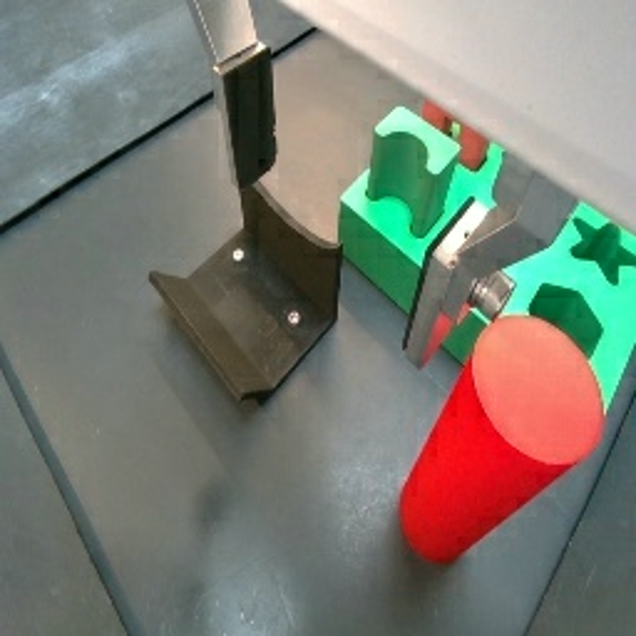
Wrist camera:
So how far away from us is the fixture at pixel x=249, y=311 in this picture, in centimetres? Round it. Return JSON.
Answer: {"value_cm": 34}
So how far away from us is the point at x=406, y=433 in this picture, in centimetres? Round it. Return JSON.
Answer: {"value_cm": 30}
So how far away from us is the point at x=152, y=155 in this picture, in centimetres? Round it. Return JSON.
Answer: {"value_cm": 44}
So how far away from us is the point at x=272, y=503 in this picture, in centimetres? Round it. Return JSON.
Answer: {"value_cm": 28}
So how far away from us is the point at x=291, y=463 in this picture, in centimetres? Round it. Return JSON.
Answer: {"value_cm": 29}
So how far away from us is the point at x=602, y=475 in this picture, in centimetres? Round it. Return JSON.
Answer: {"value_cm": 28}
